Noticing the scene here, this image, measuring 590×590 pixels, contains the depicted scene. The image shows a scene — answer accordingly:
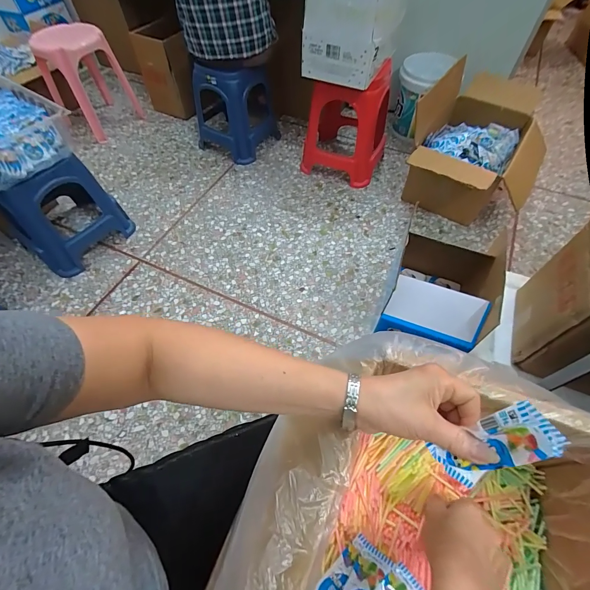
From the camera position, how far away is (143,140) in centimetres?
185.7

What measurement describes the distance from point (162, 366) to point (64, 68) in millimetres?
2041

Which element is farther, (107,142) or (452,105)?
(107,142)

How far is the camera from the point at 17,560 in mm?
165

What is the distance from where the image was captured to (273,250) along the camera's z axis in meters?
1.397

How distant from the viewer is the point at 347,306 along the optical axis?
1245mm

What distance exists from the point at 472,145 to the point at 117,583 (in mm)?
1786

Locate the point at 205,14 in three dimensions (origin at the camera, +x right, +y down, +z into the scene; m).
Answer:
(-0.350, -1.091, 1.246)

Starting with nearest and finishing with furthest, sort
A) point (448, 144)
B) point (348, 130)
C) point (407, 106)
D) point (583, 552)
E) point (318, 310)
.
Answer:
point (583, 552), point (318, 310), point (448, 144), point (407, 106), point (348, 130)

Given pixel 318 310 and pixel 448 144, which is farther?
pixel 448 144

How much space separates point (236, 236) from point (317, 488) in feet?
4.133

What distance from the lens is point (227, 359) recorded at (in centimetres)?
30.0

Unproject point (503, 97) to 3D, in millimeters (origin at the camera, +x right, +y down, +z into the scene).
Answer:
(1010, -958, 1553)

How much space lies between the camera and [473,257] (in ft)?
2.681

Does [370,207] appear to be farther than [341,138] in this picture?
No

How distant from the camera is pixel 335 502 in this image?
289mm

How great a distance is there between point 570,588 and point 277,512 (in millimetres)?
317

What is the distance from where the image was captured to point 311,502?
283mm

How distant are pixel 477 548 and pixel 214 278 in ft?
3.853

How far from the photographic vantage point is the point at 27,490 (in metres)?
0.190

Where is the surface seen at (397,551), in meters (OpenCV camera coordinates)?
(0.127, 0.317, 0.396)

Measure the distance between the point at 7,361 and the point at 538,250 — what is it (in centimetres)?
174.4

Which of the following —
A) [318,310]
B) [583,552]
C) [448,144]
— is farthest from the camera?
[448,144]
